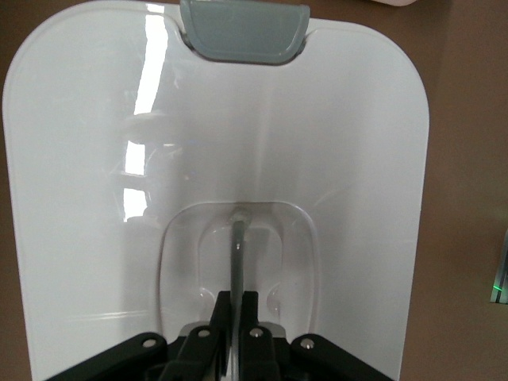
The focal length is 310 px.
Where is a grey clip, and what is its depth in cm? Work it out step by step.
Pixel: (244, 32)
Opposite edges: (182, 27), (304, 35)
Size in pixels = √((304 − 182)² + (35 − 27)²) = 122 px
Physical size ≈ 6.0 cm
Depth = focal length × physical size / size in pixels = 310 × 6.0 / 122 = 15.2 cm
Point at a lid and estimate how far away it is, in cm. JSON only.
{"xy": [214, 143], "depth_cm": 16.9}
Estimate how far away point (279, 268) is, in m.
0.188
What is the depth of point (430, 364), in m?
0.562
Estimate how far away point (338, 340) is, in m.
0.197
